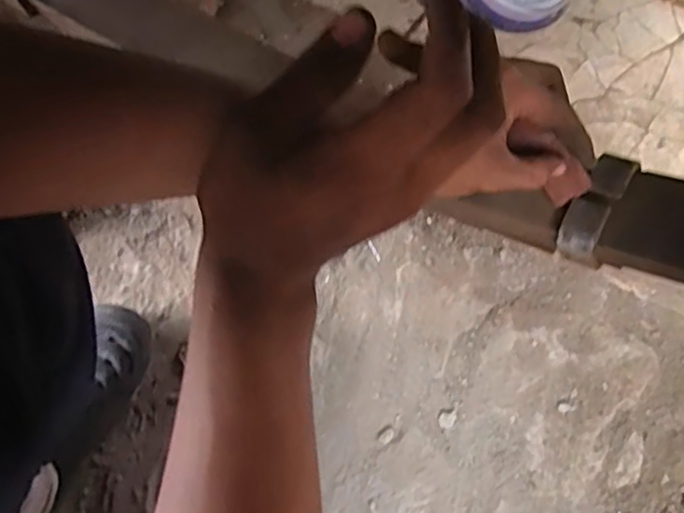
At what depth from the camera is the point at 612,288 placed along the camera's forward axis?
0.646 metres

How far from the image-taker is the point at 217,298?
10.82 inches

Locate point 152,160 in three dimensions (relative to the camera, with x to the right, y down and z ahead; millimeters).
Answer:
(-88, -46, 309)

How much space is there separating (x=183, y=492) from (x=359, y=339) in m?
0.427

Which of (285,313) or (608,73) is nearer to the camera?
(285,313)

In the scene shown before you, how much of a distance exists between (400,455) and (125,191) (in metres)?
0.429

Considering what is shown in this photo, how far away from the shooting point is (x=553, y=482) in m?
0.593

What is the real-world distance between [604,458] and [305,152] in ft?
1.679

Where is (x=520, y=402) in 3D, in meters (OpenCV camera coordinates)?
(0.183, 0.150, 0.614)

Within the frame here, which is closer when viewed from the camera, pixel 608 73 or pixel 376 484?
pixel 376 484

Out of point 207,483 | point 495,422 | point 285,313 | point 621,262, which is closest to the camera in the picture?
point 207,483

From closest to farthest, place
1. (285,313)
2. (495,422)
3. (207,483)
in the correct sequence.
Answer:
(207,483) < (285,313) < (495,422)

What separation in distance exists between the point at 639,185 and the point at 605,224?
1.40 inches

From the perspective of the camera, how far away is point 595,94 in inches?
28.34

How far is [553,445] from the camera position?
601mm

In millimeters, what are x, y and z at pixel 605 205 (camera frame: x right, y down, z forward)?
(169, -33, 377)

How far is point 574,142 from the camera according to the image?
369mm

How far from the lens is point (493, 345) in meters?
0.634

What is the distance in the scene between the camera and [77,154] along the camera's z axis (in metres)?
0.295

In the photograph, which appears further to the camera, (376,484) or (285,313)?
(376,484)

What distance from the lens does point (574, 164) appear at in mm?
383

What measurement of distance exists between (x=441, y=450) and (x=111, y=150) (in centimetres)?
45.6

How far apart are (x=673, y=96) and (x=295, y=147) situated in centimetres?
64.0
